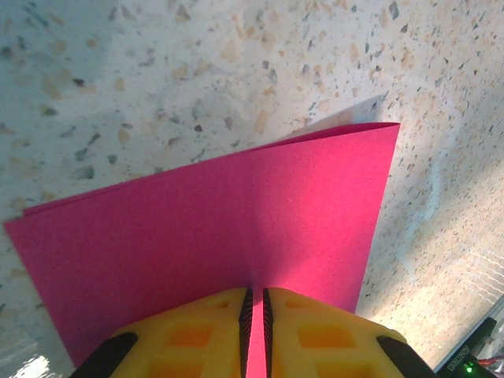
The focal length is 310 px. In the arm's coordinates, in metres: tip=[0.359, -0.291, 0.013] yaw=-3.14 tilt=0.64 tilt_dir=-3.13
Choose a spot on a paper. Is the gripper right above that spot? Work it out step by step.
Paper: at (280, 214)
Where the gripper would land: (255, 300)
Error right in the image ≈ 0.008 m
Error up in the image ≈ 0.029 m
Image right, in the arm's axes = (cos(yaw), sin(yaw)) = (cos(-3.14), sin(-3.14)) = (-1.000, -0.002)
Image up, in the arm's axes = (-sin(yaw), cos(yaw)) = (0.002, -1.000)
Move = error right × image right + error up × image up = 0.008 × (-1.000, -0.002) + 0.029 × (0.002, -1.000) = (-0.008, -0.029) m
Target = tip + move = (0.359, -0.291) + (-0.008, -0.029) = (0.351, -0.320) m
Distance to move = √((-0.008)² + (-0.029)²) = 0.030 m
Lined up (within 0.02 m)? 0.030 ≥ 0.02, so no
